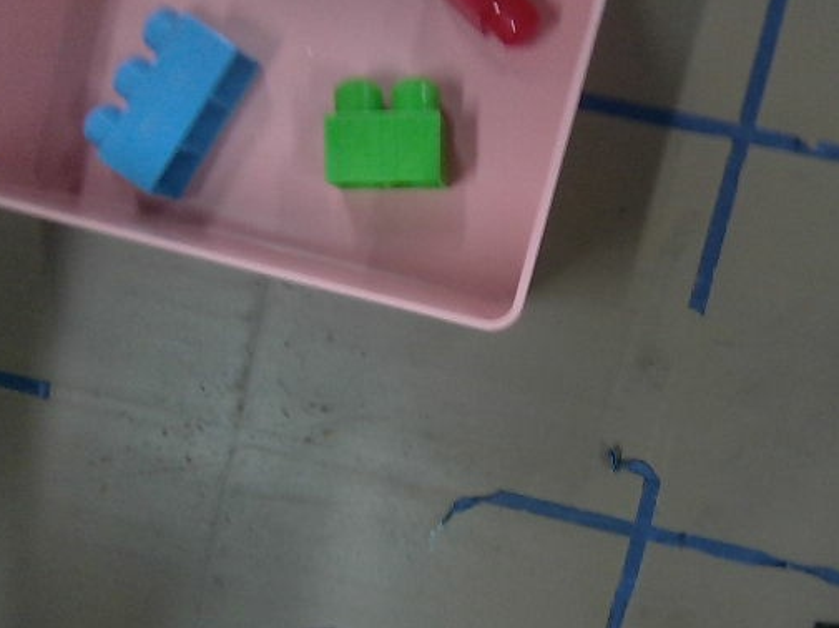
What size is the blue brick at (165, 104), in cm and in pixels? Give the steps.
Physical size ≈ 9.3 cm
Edge pixels: (122, 175), (213, 30)
Size in the image = sqrt((213 - 122)^2 + (175 - 30)^2) = 171 px
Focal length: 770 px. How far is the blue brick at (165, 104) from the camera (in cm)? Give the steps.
Depth = focal length * physical size / size in the image = 770 * 9.3 / 171 = 41.9 cm
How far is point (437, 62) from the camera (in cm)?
43.7
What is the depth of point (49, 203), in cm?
38.5
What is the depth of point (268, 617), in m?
0.478
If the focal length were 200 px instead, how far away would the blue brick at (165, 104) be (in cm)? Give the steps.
Depth = focal length * physical size / size in the image = 200 * 9.3 / 171 = 10.9 cm
